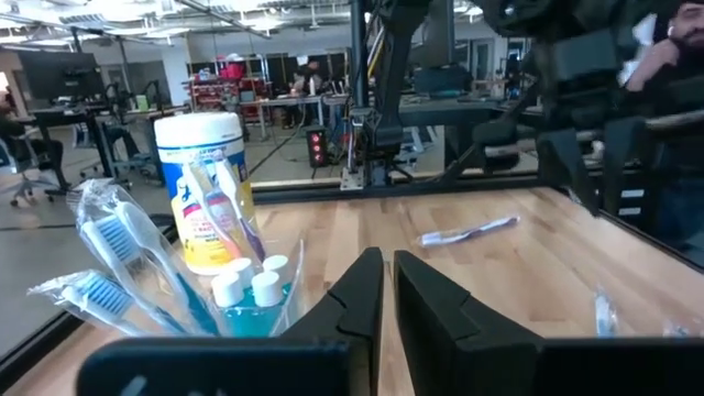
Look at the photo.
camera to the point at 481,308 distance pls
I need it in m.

0.068 m

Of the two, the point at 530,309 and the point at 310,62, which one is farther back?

The point at 310,62

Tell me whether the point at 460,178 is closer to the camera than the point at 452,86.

Yes

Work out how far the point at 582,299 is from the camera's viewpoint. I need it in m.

0.393 m

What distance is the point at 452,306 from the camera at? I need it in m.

0.069 m

